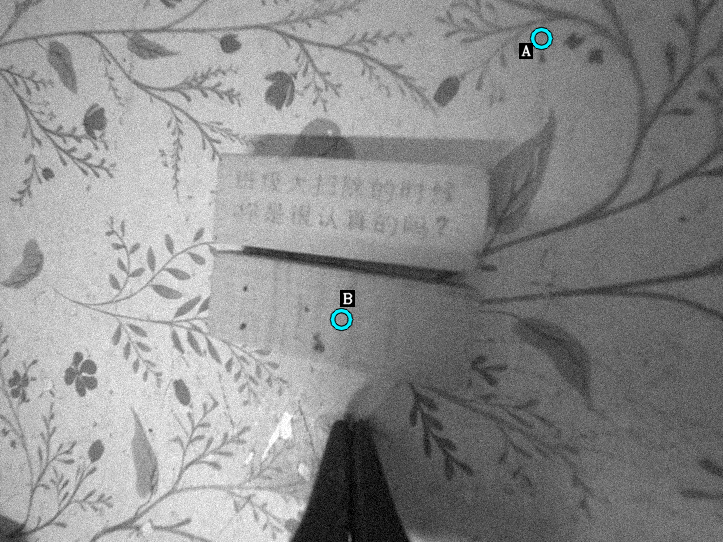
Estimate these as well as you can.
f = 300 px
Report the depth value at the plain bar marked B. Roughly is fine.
Approx. 82 mm.

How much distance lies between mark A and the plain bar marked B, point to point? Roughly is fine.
Approx. 89 mm.

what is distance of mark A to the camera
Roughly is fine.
Approx. 82 mm.

